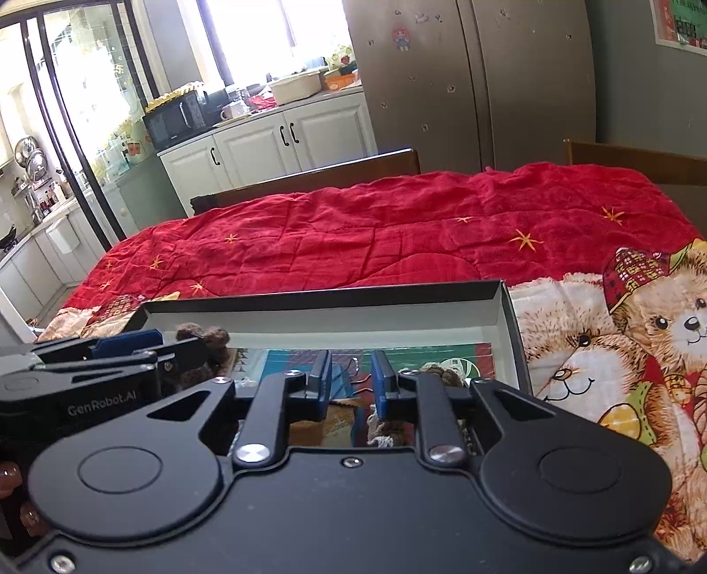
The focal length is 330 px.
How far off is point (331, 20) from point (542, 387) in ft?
6.756

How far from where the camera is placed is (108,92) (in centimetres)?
139.3

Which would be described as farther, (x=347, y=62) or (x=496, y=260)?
(x=347, y=62)

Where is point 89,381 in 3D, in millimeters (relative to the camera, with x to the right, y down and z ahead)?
(-103, 40, 93)

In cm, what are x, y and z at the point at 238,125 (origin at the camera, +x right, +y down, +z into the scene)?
(-60.6, -81.9, 155.5)

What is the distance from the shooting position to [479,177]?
0.389m

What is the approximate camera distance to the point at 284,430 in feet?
0.212

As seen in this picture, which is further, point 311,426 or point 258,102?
point 258,102

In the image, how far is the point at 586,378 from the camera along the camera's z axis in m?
0.161

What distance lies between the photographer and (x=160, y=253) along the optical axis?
17.19 inches

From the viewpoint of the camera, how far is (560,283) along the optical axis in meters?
0.223

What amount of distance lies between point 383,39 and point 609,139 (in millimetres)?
958

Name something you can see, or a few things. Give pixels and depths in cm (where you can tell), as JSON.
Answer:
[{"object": "red cloth", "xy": [398, 229], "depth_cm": 34.1}, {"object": "clip", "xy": [211, 336], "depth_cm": 22.0}, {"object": "thin wire hook", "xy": [353, 368]}]

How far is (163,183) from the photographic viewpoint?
75.62 inches

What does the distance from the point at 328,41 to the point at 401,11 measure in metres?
0.931

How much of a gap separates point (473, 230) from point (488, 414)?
0.264 m

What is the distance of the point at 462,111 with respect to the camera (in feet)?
3.393

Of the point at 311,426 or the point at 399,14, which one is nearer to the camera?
the point at 311,426
